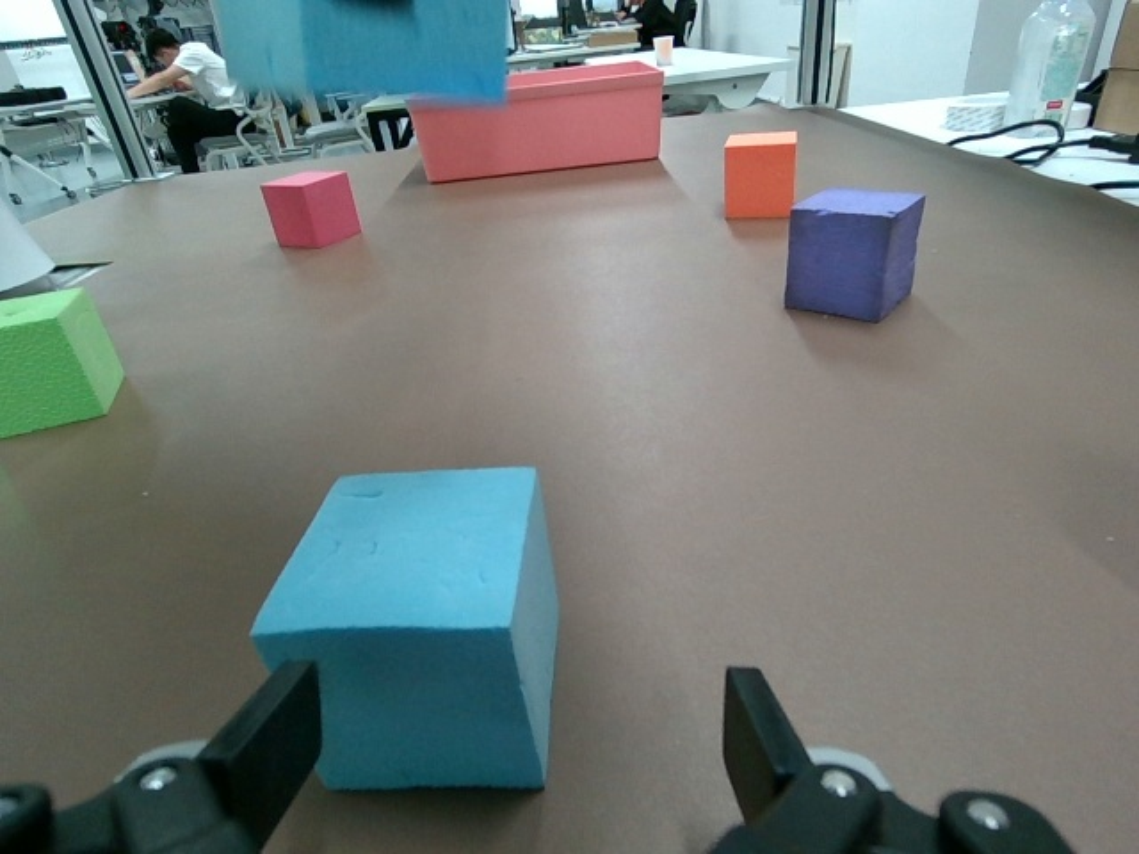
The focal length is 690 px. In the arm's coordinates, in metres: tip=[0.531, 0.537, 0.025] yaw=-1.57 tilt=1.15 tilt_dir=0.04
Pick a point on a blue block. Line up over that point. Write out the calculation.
Blue block: pixel (417, 595)
Going straight down, the gripper lands at: (528, 680)
Offset right in the image: about -0.022 m
Offset up in the image: about 0.005 m
Image right, in the arm's axes = (cos(yaw), sin(yaw)) = (cos(-1.57), sin(-1.57)) = (0.001, -1.000)
Image up, in the arm's axes = (-sin(yaw), cos(yaw)) = (1.000, 0.001)
Move = offset right * image right + offset up * image up = -0.022 * (0.001, -1.000) + 0.005 * (1.000, 0.001) = (0.005, 0.022) m
Target = tip + move = (0.531, 0.537) + (0.005, 0.022) = (0.536, 0.559) m
Length of the move = sqrt(0.005^2 + 0.022^2) = 0.023 m
Lined up already (within 0.02 m)? 0.023 >= 0.02, so no
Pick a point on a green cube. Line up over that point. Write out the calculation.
Green cube: pixel (61, 369)
Going straight down, the gripper lands at: (528, 680)
Offset right in the image: about -0.271 m
Offset up in the image: about 0.235 m
Image right, in the arm's axes = (cos(yaw), sin(yaw)) = (cos(-1.57), sin(-1.57)) = (0.001, -1.000)
Image up, in the arm's axes = (-sin(yaw), cos(yaw)) = (1.000, 0.001)
Move = offset right * image right + offset up * image up = -0.271 * (0.001, -1.000) + 0.235 * (1.000, 0.001) = (0.235, 0.271) m
Target = tip + move = (0.531, 0.537) + (0.235, 0.271) = (0.766, 0.808) m
Length of the move = sqrt(0.235^2 + 0.271^2) = 0.359 m
Lined up already (within 0.02 m)? 0.359 >= 0.02, so no
